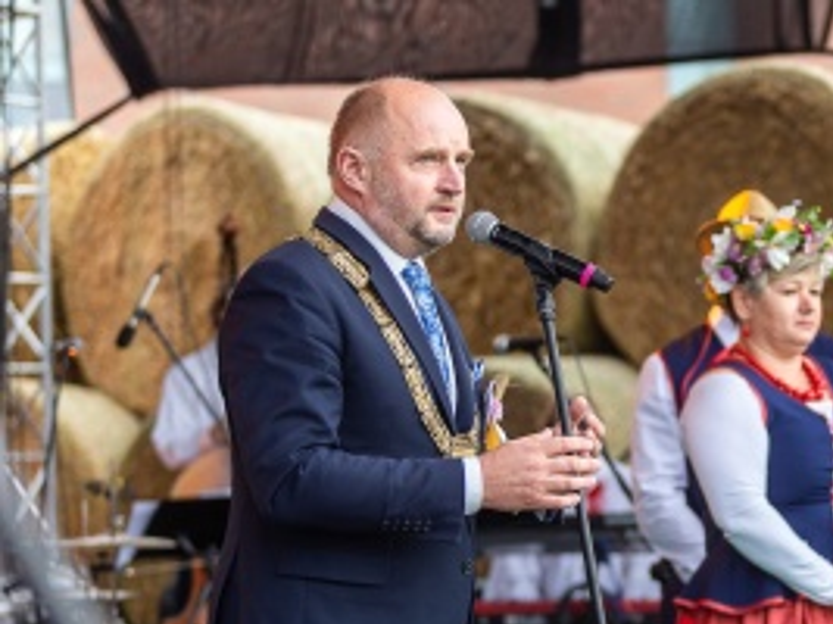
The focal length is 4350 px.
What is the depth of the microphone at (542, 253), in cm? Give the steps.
Edges: (466, 219), (606, 291)
Actual size parallel to the image plane ~ 24.3 cm
Apparent size = sqrt((606 - 466)**2 + (291 - 219)**2) = 157 px
Depth = focal length * actual size / apparent size = 4350 * 24.3 / 157 = 673.3 cm
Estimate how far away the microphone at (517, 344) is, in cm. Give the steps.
Edges: (492, 343), (543, 343)
Actual size parallel to the image plane ~ 14.6 cm
Apparent size = 543 - 492 = 51 px
Depth = focal length * actual size / apparent size = 4350 * 14.6 / 51 = 1245.3 cm
